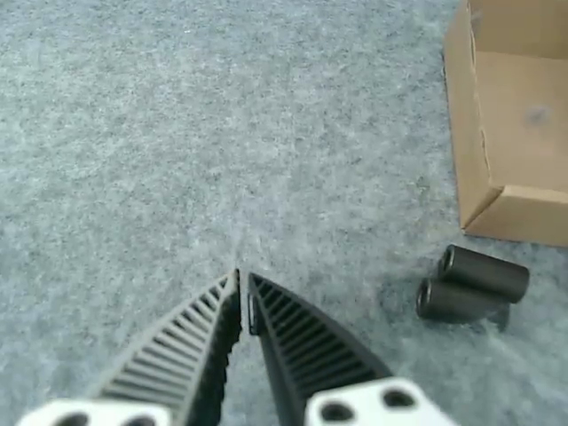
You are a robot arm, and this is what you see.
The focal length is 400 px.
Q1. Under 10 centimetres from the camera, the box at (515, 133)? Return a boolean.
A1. false

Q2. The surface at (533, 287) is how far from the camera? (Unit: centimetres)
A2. 21.1 centimetres

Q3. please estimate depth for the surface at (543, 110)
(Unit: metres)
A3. 0.272 metres

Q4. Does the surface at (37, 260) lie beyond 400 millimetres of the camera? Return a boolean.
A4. false

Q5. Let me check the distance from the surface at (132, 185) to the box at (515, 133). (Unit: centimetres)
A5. 24.8 centimetres

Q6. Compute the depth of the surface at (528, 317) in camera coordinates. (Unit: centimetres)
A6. 20.4 centimetres

